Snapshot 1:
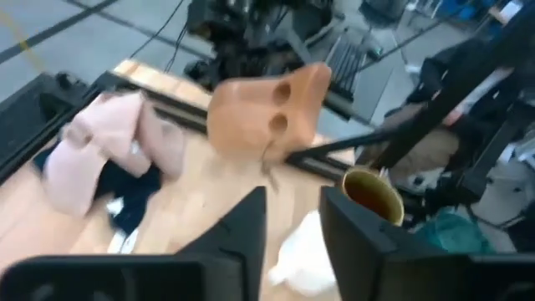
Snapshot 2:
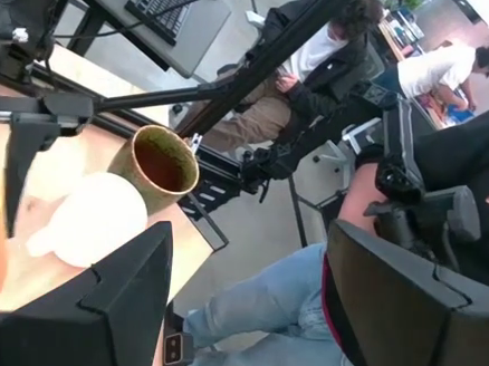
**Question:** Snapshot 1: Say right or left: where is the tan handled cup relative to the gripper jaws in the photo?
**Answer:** right

